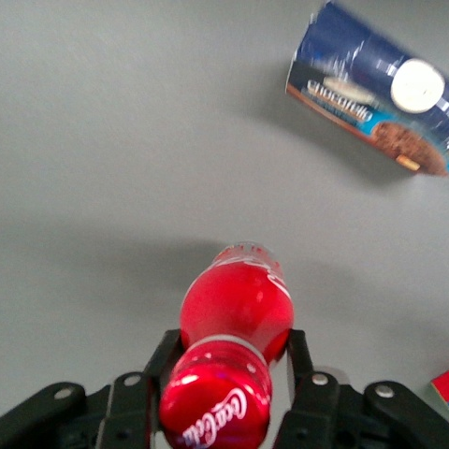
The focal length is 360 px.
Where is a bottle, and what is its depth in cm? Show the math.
Position in the image: (237, 315)
Opposite edges: (181, 338), (278, 359)
Size in pixels = sqrt((278 - 181)^2 + (359 - 338)^2) = 99 px
True size: about 3.9 cm
Depth = focal length * true size / size in pixels = 360 * 3.9 / 99 = 14.2 cm
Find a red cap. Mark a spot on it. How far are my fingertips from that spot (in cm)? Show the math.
Where the fingertips would meet: pixel (230, 348), depth: about 15.5 cm
Red cap: pixel (214, 404), depth: about 9.3 cm
Ahead = object depth - fingertip depth = 9.3 - 15.5 = -6.2 cm
Right of the fingertips: about 0.0 cm
Down from the fingertips: about -0.7 cm
Distance = sqrt(ahead^2 + right^2 + down^2) = sqrt((-6.2)^2 + 0.0^2 + (-0.7)^2) = 6.2 cm
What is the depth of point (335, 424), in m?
0.087
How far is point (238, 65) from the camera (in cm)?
34.9
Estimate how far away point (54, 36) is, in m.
0.352
